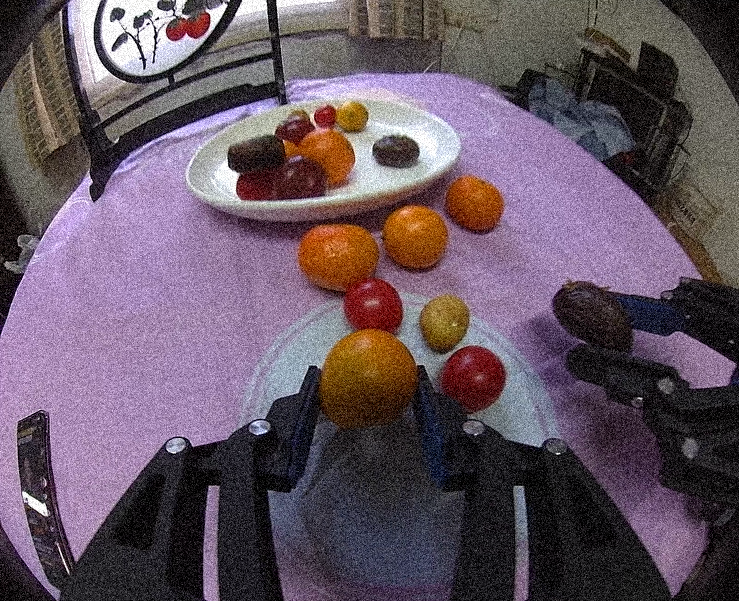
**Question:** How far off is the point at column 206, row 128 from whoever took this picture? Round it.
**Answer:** Around 34 centimeters.

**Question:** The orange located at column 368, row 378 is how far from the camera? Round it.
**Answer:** Around 9 centimeters.

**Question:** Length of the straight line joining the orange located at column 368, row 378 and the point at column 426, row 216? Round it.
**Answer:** Around 10 centimeters.

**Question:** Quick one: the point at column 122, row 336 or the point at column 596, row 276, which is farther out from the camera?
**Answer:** The point at column 596, row 276.

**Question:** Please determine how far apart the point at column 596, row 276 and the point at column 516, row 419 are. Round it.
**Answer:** Around 14 centimeters.

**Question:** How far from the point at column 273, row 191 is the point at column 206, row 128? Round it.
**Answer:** Around 33 centimeters.

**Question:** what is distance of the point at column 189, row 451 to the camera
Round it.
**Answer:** Around 6 centimeters.

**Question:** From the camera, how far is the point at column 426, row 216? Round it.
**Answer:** Around 16 centimeters.

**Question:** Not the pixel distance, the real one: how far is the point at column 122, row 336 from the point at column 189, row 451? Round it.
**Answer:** Around 14 centimeters.

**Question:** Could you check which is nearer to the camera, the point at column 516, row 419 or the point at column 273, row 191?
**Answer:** The point at column 516, row 419.

